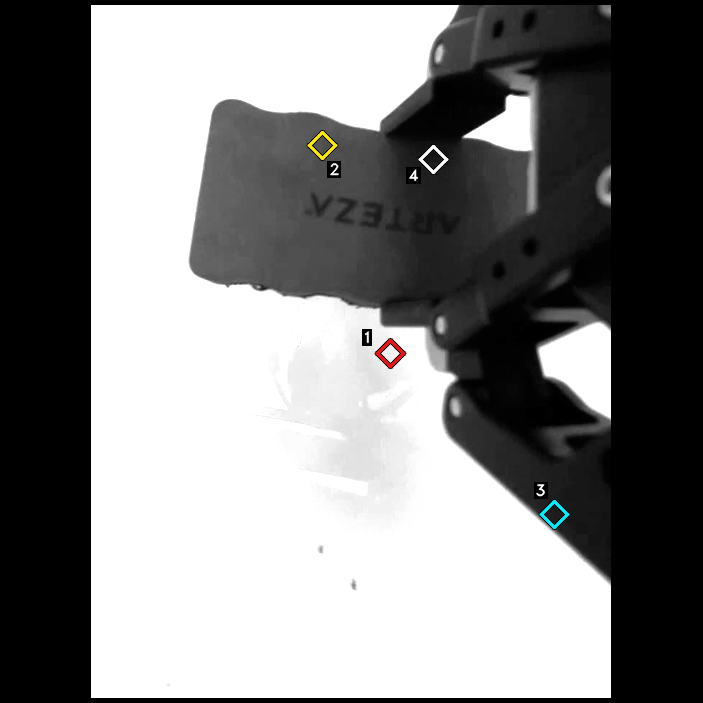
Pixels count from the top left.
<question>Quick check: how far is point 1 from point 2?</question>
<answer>17.0 cm</answer>
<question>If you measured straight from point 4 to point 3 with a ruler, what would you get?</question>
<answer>10.6 cm</answer>
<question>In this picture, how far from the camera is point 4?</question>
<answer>15.4 cm</answer>
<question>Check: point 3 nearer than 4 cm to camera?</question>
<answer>no</answer>
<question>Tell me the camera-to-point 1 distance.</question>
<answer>30.8 cm</answer>
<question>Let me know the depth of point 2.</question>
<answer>15.3 cm</answer>
